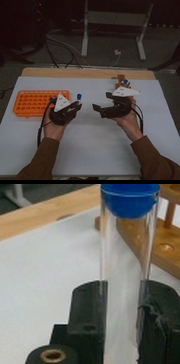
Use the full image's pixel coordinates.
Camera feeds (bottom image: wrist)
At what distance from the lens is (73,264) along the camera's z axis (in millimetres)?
350

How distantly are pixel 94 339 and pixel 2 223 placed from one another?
41.6 centimetres

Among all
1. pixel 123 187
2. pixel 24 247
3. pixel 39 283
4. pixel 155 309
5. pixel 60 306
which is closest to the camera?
pixel 123 187

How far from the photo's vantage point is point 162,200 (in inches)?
18.98

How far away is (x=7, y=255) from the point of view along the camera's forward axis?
360mm

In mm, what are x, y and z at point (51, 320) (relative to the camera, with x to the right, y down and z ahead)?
(-35, 43, 279)

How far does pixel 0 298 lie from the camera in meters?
0.30

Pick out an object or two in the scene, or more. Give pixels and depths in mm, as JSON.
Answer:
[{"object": "capped tube", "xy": [125, 282], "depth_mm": 72}, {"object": "test tube", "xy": [122, 303], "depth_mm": 75}]

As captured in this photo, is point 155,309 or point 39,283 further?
point 39,283

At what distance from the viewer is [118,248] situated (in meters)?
0.07

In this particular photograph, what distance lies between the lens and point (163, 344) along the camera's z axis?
0.07 meters

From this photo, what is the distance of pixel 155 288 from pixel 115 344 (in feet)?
0.08

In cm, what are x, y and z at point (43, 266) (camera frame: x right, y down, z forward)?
(-5.2, -0.7, 34.4)

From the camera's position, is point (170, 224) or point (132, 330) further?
point (170, 224)

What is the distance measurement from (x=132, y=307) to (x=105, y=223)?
0.073 ft

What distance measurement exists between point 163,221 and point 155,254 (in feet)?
0.24

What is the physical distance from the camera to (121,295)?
2.91 inches

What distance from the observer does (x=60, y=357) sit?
70mm
